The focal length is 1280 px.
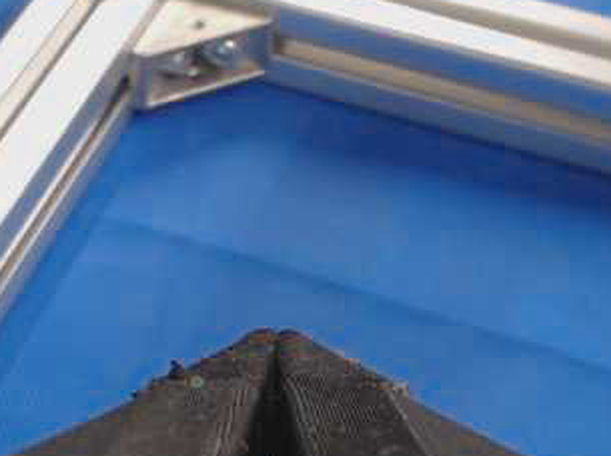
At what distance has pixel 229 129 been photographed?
335mm

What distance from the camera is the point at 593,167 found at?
33.3 cm

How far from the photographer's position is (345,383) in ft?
0.405

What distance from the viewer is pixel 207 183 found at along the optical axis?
0.320 metres

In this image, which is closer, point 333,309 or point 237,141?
point 333,309

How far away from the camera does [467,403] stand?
0.916ft

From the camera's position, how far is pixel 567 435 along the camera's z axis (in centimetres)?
27.5

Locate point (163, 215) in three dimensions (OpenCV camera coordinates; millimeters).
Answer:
(-35, -3, 311)

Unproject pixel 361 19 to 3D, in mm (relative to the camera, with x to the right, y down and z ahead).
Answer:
(14, -52, 324)

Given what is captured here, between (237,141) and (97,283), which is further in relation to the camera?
(237,141)

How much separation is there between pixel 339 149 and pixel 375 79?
0.067ft

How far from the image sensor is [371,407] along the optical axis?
11.4 centimetres

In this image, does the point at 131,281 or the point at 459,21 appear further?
the point at 459,21

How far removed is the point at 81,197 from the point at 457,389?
0.338 feet

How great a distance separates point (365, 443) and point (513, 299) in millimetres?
205

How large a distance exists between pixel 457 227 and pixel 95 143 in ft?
0.302

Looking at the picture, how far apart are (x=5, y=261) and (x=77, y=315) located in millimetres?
20

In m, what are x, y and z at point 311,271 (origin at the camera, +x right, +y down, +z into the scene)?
(0.001, 0.010, 0.302)

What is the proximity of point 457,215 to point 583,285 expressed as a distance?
0.117 ft

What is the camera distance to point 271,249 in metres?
0.306

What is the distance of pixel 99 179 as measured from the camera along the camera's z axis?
1.041 ft
